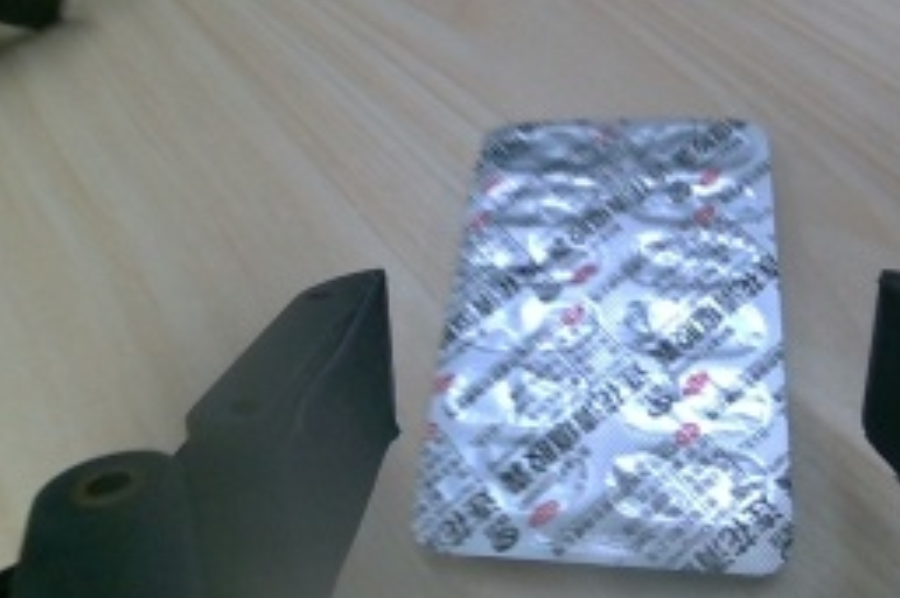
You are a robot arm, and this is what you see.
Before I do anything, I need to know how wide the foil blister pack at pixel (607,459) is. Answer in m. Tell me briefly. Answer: roughly 0.060 m
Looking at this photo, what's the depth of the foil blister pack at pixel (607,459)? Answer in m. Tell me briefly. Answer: 0.125 m or so.
